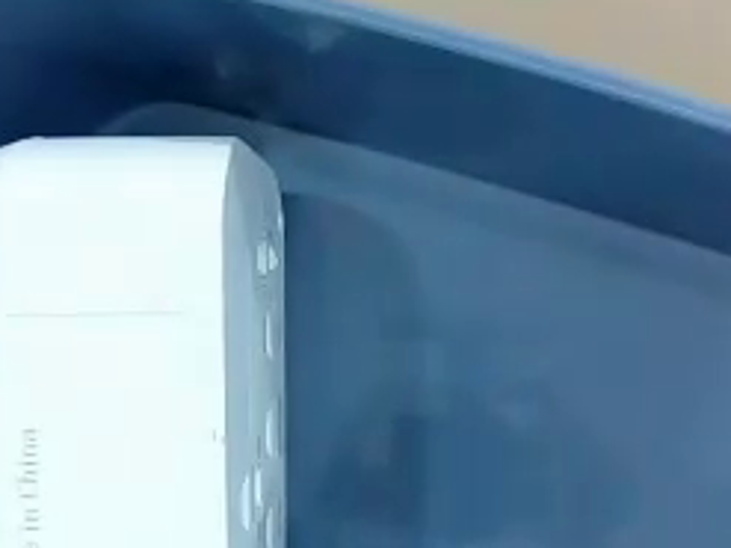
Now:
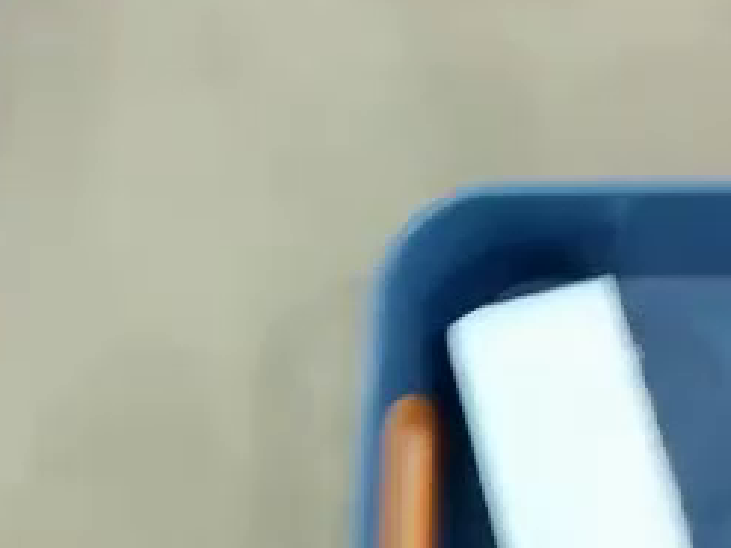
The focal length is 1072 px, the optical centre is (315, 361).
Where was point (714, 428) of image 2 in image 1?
[379, 375]
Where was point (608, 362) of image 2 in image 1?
[192, 275]
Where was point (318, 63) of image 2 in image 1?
out of view
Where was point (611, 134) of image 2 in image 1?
out of view
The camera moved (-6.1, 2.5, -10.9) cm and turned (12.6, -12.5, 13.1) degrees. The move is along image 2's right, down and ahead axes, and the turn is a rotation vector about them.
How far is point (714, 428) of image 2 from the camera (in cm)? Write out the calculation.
In image 1: (379, 375)
Lens distortion: too large to triangulate
Estimated depth ≈ 34.9 cm
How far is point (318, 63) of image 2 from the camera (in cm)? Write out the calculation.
In image 1: out of view, so can't triangulate
Estimated depth ≈ 43.2 cm
